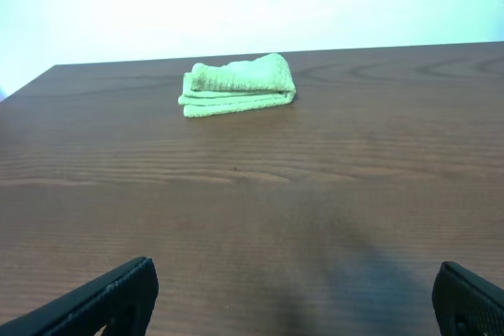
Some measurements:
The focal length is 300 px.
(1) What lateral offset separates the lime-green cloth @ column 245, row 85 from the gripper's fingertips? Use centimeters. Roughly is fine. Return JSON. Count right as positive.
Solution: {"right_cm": -6}
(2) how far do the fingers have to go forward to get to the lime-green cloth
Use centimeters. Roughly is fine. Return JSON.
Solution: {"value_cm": 36}
